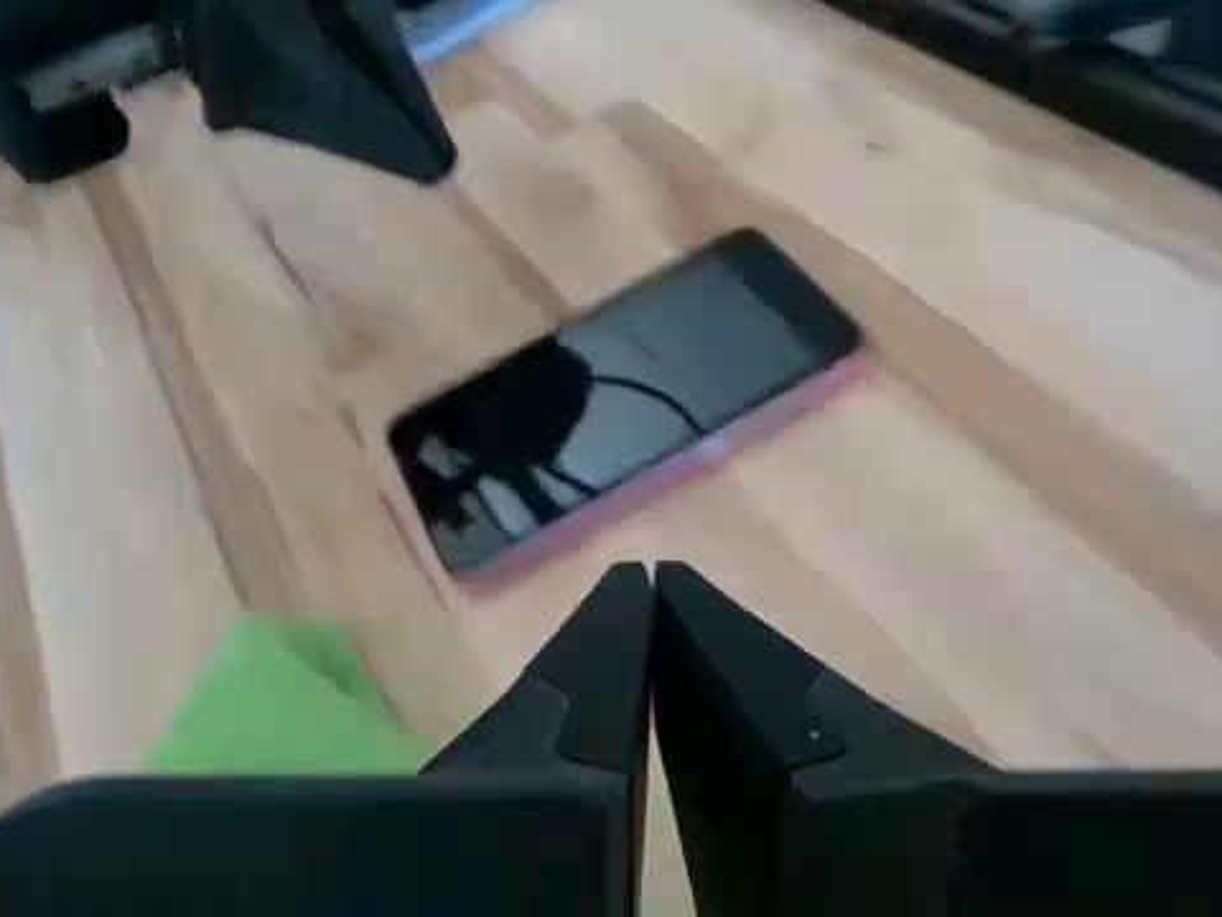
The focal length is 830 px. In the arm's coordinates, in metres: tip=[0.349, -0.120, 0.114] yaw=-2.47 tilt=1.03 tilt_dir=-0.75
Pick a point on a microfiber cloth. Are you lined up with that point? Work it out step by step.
Microfiber cloth: at (283, 714)
Where the gripper would land if lowered straight down: (736, 828)
Error right in the image ~ -0.110 m
Error up in the image ~ 0.026 m
Image right, in the arm's axes = (cos(yaw), sin(yaw)) = (cos(-2.47), sin(-2.47)) = (-0.783, -0.622)
Image up, in the arm's axes = (-sin(yaw), cos(yaw)) = (0.622, -0.783)
Move = error right * image right + error up * image up = -0.110 * (-0.783, -0.622) + 0.026 * (0.622, -0.783) = (0.102, 0.048) m
Goal = tip + move = (0.349, -0.120) + (0.102, 0.048) = (0.451, -0.072) m
Length of the move = sqrt(0.102**2 + 0.048**2) = 0.113 m
Lined up (within 0.02 m)? 0.113 >= 0.02, so no
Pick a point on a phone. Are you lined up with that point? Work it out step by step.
Phone: at (719, 345)
Where the gripper would land if lowered straight down: (736, 828)
Error right in the image ~ 0.012 m, ignoring height (the point only appears left of the landing spot because of the viewpoint)
Error up in the image ~ 0.147 m
Image right, in the arm's axes = (cos(yaw), sin(yaw)) = (cos(-2.47), sin(-2.47)) = (-0.783, -0.622)
Image up, in the arm's axes = (-sin(yaw), cos(yaw)) = (0.622, -0.783)
Move = error right * image right + error up * image up = 0.012 * (-0.783, -0.622) + 0.147 * (0.622, -0.783) = (0.082, -0.123) m
Goal = tip + move = (0.349, -0.120) + (0.082, -0.123) = (0.431, -0.243) m
Length of the move = sqrt(0.082**2 + (-0.123)**2) = 0.148 m
Lined up (within 0.02 m)? 0.148 >= 0.02, so no
